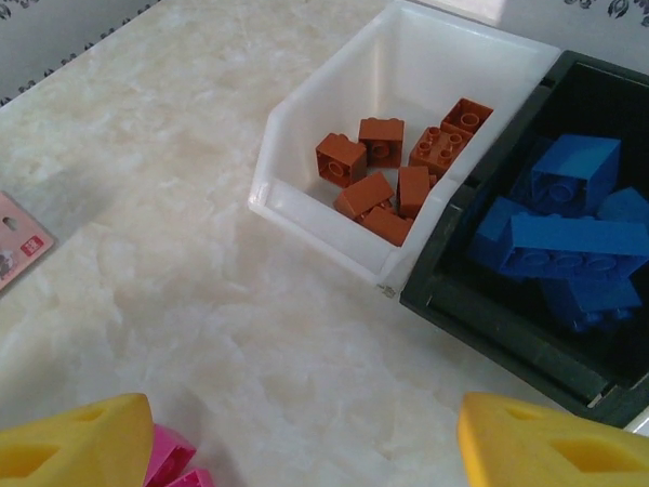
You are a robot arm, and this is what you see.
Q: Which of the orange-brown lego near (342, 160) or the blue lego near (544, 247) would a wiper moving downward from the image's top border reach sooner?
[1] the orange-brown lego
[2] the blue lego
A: [1]
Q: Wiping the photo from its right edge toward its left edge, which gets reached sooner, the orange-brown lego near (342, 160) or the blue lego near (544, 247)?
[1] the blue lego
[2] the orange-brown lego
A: [1]
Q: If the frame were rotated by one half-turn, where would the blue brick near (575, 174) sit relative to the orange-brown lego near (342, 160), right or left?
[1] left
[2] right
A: [1]
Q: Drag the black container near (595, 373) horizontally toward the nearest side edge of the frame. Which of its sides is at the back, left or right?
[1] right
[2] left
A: [2]
